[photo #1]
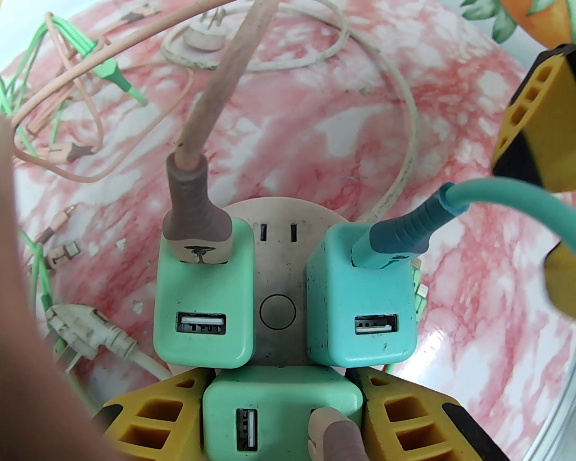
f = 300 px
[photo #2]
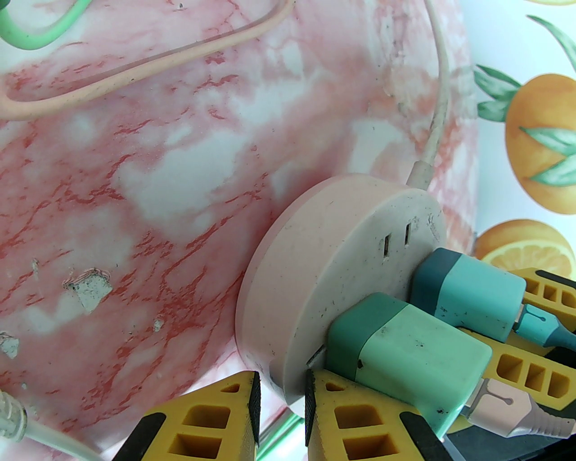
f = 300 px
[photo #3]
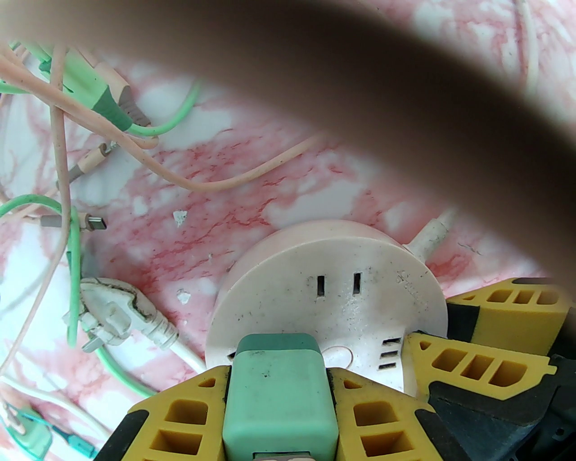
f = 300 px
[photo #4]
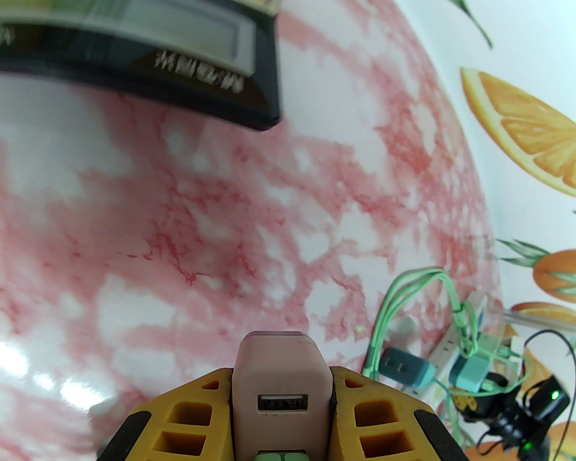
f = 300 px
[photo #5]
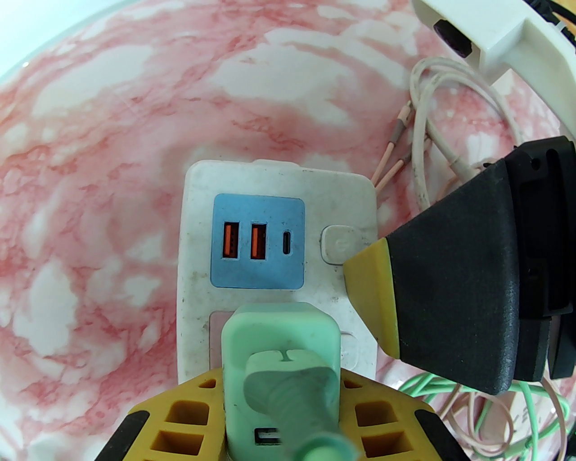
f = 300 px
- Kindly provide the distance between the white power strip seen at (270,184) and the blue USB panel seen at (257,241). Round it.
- ~2 cm
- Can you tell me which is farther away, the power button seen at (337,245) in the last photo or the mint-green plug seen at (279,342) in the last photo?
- the power button
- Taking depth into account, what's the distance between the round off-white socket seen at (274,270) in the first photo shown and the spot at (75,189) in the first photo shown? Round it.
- ~14 cm
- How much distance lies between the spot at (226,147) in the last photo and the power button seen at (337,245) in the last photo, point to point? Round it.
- ~7 cm
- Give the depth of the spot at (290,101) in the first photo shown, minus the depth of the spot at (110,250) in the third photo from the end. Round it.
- 7 cm
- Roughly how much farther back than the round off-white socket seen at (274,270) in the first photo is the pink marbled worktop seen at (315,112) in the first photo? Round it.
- ~7 cm
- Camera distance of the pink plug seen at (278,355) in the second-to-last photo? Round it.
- ~8 cm
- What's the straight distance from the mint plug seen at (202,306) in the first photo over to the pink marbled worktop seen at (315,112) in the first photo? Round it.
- ~16 cm
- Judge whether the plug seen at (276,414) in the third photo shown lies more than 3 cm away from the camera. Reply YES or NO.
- YES
